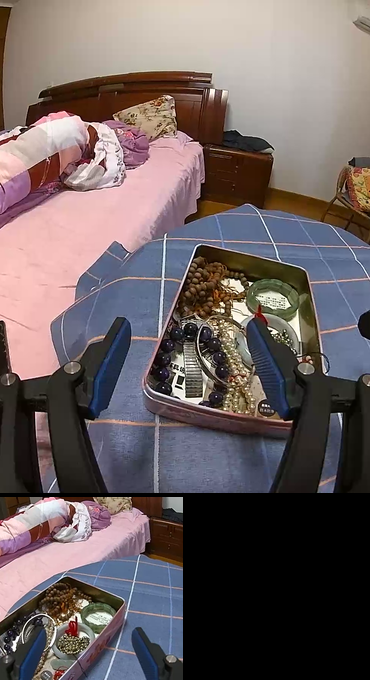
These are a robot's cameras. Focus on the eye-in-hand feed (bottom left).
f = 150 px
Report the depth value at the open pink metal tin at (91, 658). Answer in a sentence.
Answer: From where the picture was taken, the open pink metal tin at (91, 658) is about 20 cm away.
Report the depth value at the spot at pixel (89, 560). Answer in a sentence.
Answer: From where the picture was taken, the spot at pixel (89, 560) is about 77 cm away.
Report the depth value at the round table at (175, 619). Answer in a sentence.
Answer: From where the picture was taken, the round table at (175, 619) is about 25 cm away.
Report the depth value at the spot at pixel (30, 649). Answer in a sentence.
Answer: From where the picture was taken, the spot at pixel (30, 649) is about 8 cm away.
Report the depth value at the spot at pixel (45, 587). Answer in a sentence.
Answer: From where the picture was taken, the spot at pixel (45, 587) is about 35 cm away.
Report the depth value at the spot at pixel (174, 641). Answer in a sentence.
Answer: From where the picture was taken, the spot at pixel (174, 641) is about 21 cm away.
